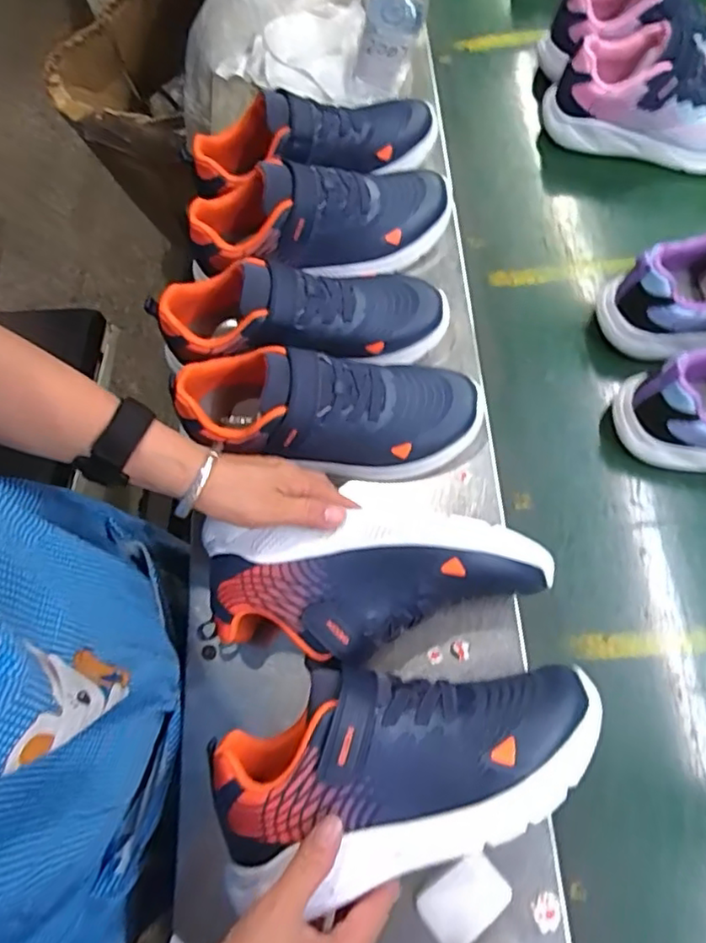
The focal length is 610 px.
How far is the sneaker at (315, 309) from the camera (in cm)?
53.8
